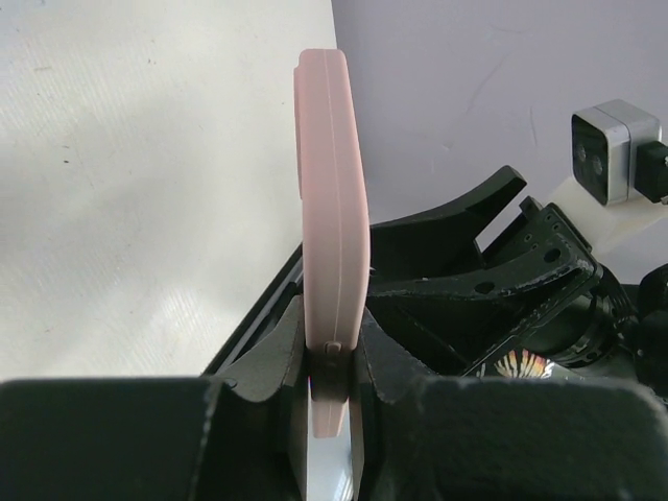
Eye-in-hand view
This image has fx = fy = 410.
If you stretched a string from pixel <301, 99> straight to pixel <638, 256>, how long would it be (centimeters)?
Approximately 84.6 cm.
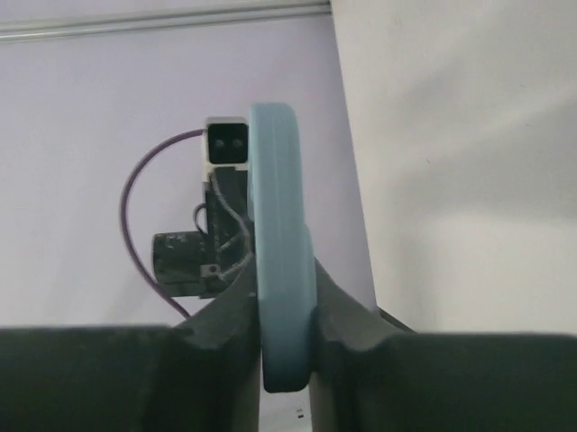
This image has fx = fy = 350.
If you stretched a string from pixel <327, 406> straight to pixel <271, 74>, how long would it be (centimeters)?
Approximately 82.2 cm.
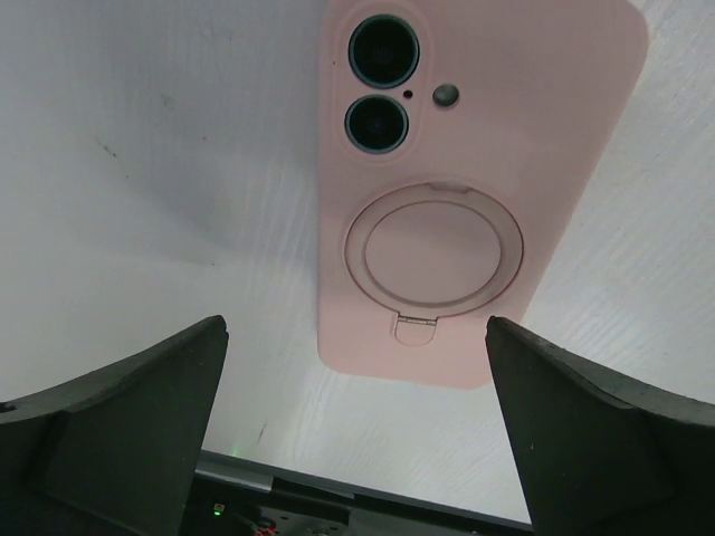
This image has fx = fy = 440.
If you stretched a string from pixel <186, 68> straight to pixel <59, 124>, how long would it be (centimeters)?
Approximately 5.0 cm.
